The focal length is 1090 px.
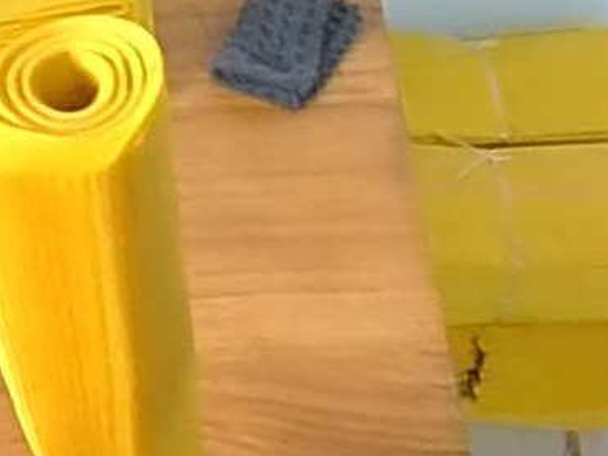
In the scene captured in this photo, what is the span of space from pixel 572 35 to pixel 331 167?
1.507ft

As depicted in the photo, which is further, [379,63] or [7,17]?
[379,63]

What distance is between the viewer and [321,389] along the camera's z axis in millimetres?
548

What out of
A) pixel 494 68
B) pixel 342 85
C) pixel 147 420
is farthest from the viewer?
pixel 494 68

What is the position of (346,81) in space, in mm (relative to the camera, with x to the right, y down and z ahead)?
(26, -91, 675)

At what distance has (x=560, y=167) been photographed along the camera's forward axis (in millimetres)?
866

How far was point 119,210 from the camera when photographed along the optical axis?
0.212 metres

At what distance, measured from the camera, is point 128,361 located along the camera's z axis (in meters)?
0.249

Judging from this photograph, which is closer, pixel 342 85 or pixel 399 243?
pixel 399 243

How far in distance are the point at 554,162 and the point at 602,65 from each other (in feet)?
0.564

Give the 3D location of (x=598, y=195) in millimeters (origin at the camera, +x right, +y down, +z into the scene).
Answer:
(229, -25, 859)

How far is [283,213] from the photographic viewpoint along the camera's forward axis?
2.008ft

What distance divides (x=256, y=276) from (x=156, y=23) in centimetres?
21.2

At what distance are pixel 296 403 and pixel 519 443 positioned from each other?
544mm

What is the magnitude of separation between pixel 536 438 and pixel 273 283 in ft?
1.744

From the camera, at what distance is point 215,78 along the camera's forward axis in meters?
0.667

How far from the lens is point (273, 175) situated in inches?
24.66

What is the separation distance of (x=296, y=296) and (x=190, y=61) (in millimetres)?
188

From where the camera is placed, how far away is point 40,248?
21.5cm

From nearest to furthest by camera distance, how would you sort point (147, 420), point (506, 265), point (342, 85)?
point (147, 420) < point (342, 85) < point (506, 265)

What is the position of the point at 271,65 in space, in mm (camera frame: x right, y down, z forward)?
(-20, -99, 660)

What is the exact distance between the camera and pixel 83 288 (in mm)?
226

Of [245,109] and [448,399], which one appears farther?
[245,109]
